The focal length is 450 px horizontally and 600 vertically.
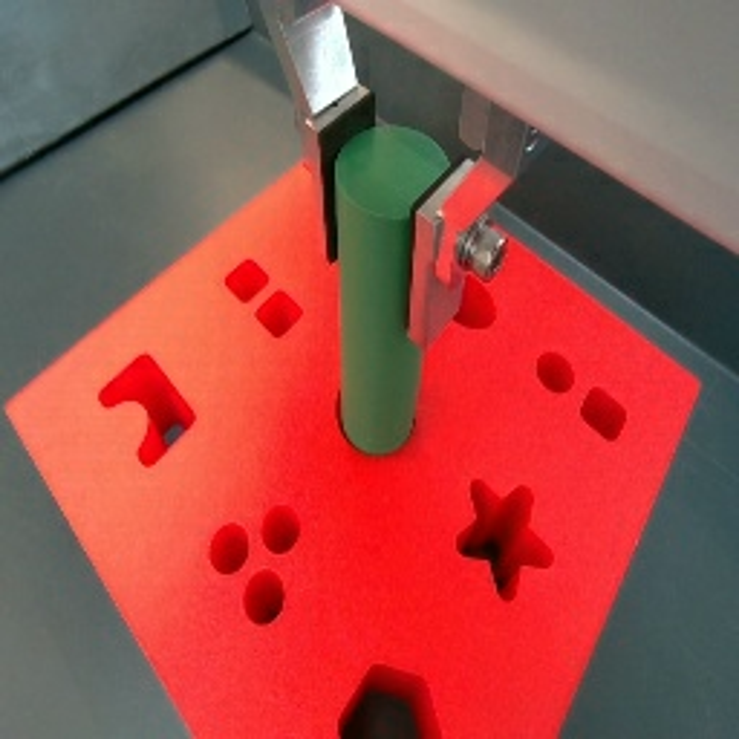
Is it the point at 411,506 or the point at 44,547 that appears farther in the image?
the point at 44,547

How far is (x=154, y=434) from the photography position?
7.75 inches

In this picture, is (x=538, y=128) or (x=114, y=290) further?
(x=114, y=290)

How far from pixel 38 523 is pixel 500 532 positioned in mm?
227

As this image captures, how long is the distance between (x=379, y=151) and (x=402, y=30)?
0.140ft

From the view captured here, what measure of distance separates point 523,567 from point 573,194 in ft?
0.685

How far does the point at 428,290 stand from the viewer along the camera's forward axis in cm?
12.3

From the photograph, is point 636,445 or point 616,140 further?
point 636,445

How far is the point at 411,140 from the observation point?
132 millimetres

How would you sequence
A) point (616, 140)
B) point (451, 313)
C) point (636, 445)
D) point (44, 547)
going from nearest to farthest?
1. point (616, 140)
2. point (451, 313)
3. point (636, 445)
4. point (44, 547)

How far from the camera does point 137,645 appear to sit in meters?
0.202

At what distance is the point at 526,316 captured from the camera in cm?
22.8

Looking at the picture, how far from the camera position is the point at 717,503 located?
24.1cm

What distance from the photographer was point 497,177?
0.107 meters

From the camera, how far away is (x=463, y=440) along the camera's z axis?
19.6cm

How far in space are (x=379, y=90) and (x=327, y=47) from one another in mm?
263

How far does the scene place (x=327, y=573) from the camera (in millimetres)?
169

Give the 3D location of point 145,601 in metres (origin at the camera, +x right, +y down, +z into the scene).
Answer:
(-0.078, 0.063, 0.162)

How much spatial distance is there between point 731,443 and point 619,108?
266 millimetres

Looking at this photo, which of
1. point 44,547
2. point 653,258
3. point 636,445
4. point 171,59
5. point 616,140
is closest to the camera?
point 616,140

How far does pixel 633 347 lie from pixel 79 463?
0.257 meters

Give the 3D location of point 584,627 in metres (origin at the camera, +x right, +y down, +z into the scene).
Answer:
(0.082, 0.071, 0.163)

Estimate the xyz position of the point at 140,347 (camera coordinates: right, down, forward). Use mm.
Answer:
(-104, -8, 211)
